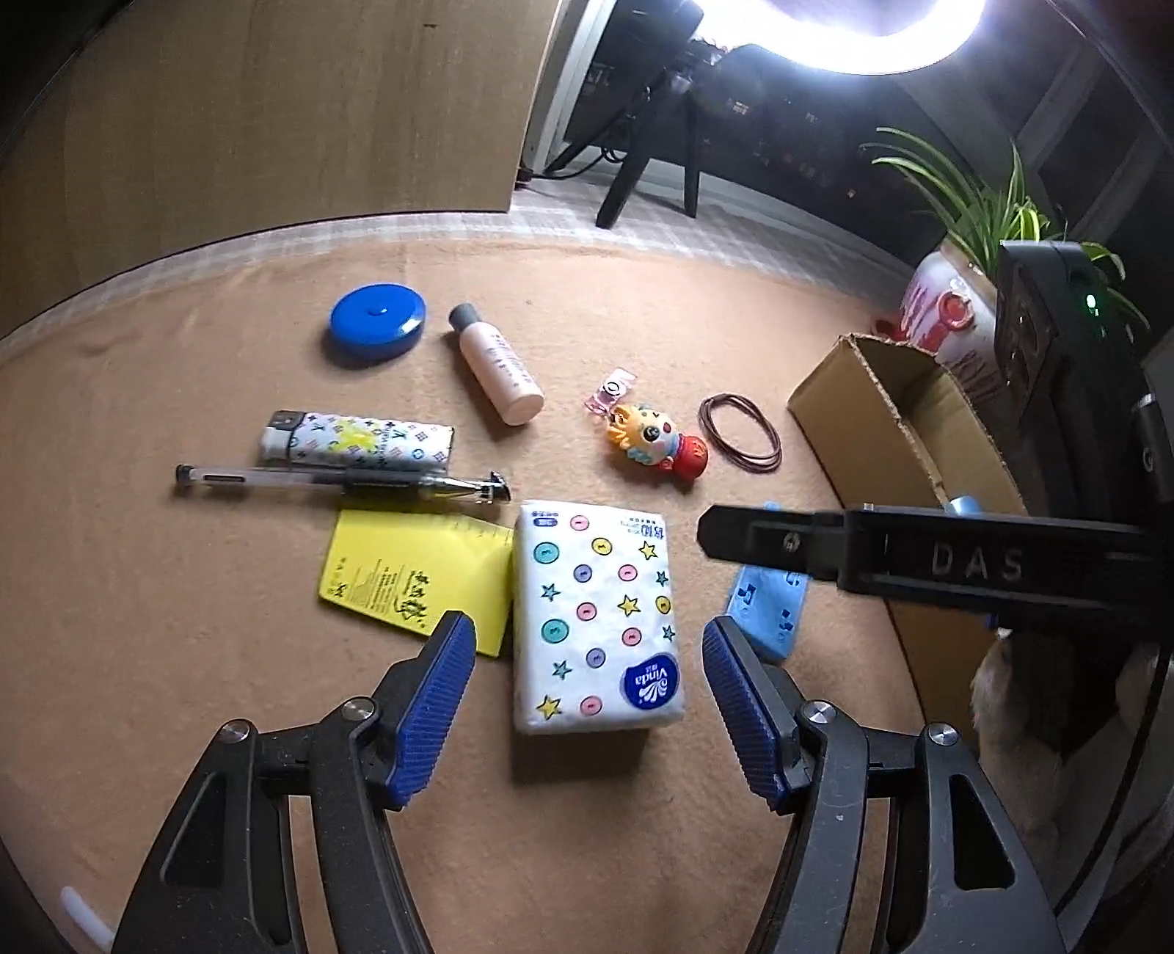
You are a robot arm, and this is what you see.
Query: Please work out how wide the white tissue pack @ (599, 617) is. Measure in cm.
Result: 5.2cm
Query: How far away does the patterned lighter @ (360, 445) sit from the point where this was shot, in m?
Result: 0.159m
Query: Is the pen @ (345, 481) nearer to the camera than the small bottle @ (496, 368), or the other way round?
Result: the pen
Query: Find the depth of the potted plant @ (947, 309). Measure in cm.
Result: 28.0cm
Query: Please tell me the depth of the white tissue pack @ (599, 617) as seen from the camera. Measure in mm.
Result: 137mm
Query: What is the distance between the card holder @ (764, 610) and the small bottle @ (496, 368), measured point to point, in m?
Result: 0.157m
